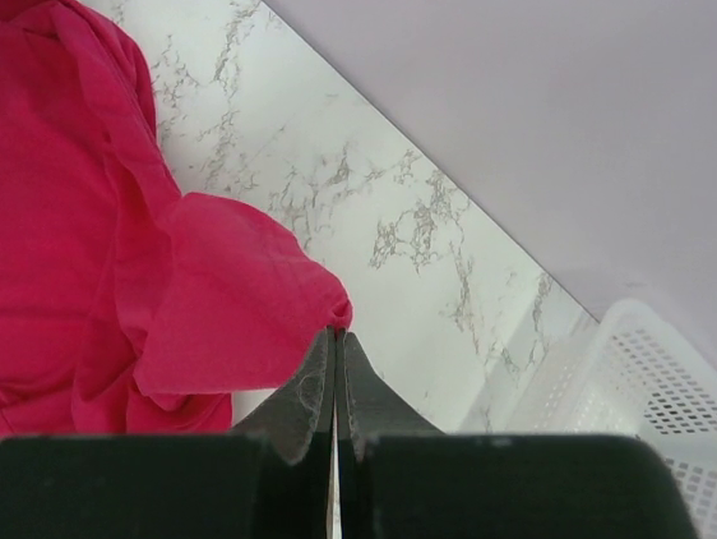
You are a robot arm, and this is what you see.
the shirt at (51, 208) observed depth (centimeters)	38.6
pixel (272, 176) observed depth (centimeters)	46.5
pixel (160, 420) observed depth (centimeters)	35.9
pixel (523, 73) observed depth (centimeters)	39.4
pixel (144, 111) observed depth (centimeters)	41.8
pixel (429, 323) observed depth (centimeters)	50.1
